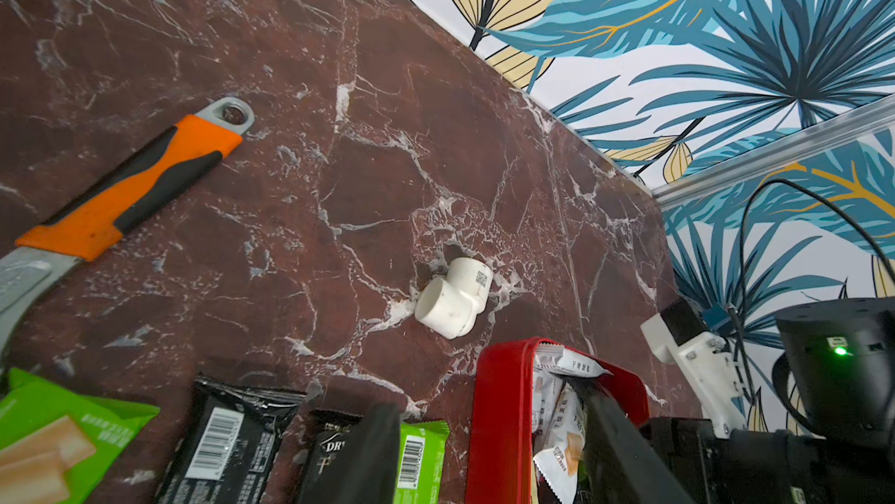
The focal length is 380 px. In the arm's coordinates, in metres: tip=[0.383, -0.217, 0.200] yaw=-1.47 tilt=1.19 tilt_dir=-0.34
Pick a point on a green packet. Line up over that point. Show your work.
Green packet: pixel (80, 434)
Spot straight below the gripper: (250, 427)
Offset right in the image: about -0.063 m
Offset up in the image: about -0.003 m
Image right, in the arm's axes = (cos(yaw), sin(yaw)) = (cos(-1.47), sin(-1.47)) = (0.101, -0.995)
Image up, in the arm's axes = (-sin(yaw), cos(yaw)) = (0.995, 0.101)
Move = offset right * image right + offset up * image up = -0.063 * (0.101, -0.995) + (-0.003) * (0.995, 0.101) = (-0.009, 0.062) m
Target = tip + move = (0.383, -0.217) + (-0.009, 0.062) = (0.374, -0.155) m
Length of the move = sqrt((-0.009)^2 + 0.062^2) = 0.063 m
Lined up to begin with (within 0.02 m)? 0.063 >= 0.02, so no
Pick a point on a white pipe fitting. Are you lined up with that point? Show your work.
White pipe fitting: pixel (453, 298)
Spot straight below the gripper: (250, 427)
Offset right in the image: about 0.110 m
Offset up in the image: about 0.079 m
Image right, in the arm's axes = (cos(yaw), sin(yaw)) = (cos(-1.47), sin(-1.47)) = (0.101, -0.995)
Image up, in the arm's axes = (-sin(yaw), cos(yaw)) = (0.995, 0.101)
Move = offset right * image right + offset up * image up = 0.110 * (0.101, -0.995) + 0.079 * (0.995, 0.101) = (0.090, -0.101) m
Target = tip + move = (0.383, -0.217) + (0.090, -0.101) = (0.473, -0.318) m
Length of the move = sqrt(0.090^2 + (-0.101)^2) = 0.135 m
Lined up (within 0.02 m)? 0.135 >= 0.02, so no
